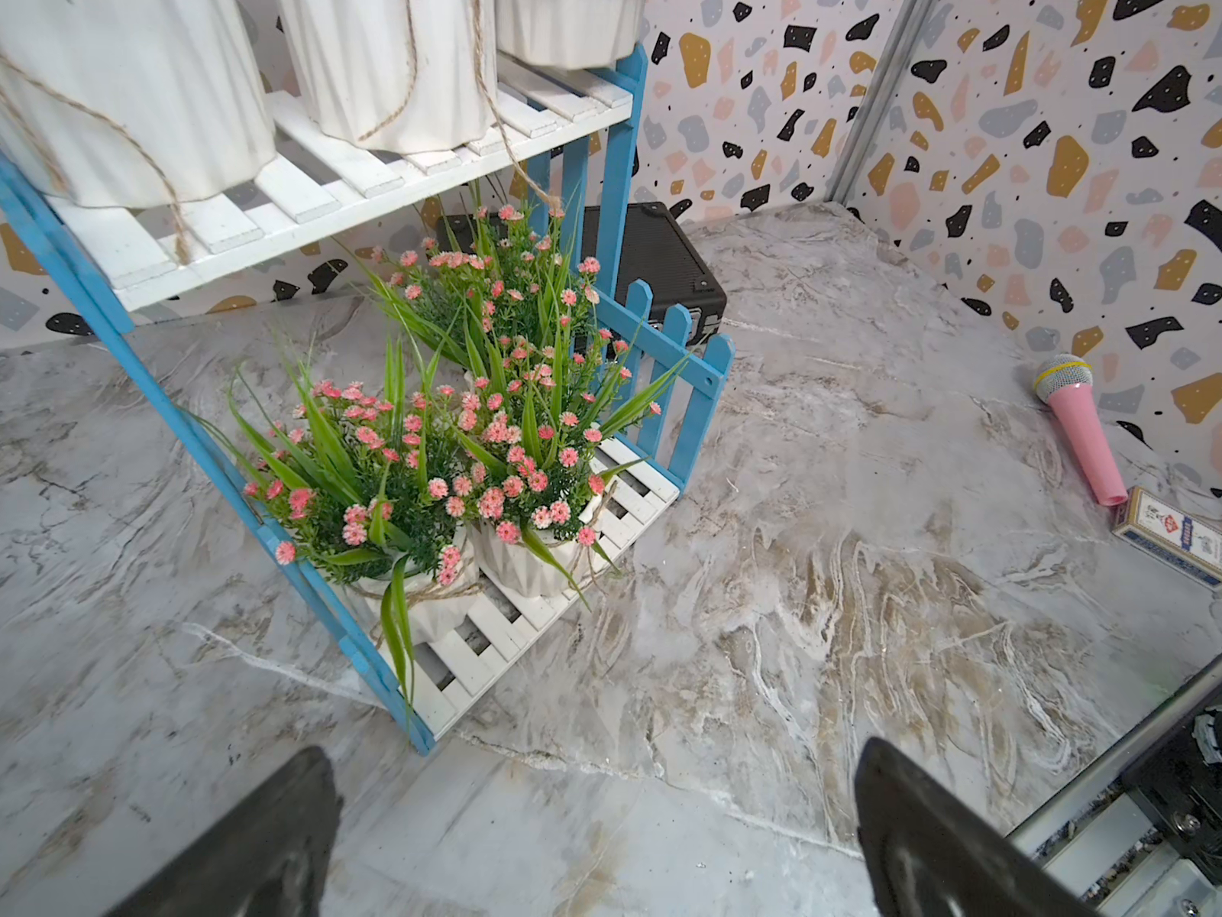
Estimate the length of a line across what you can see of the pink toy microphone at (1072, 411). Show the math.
Physical size ≈ 17.1 cm
Edges: (1056, 355), (1099, 503)
Apparent size = √((1099 - 1056)² + (503 - 355)²) = 154 px
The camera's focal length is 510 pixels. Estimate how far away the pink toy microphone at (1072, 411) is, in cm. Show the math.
Depth = focal length · physical size / apparent size = 510 · 17.1 / 154 = 56.6 cm
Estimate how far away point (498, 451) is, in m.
0.288
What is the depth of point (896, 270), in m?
0.749
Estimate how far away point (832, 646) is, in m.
0.416
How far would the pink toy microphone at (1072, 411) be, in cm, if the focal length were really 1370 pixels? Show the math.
Depth = focal length · physical size / apparent size = 1370 · 17.1 / 154 = 152.1 cm
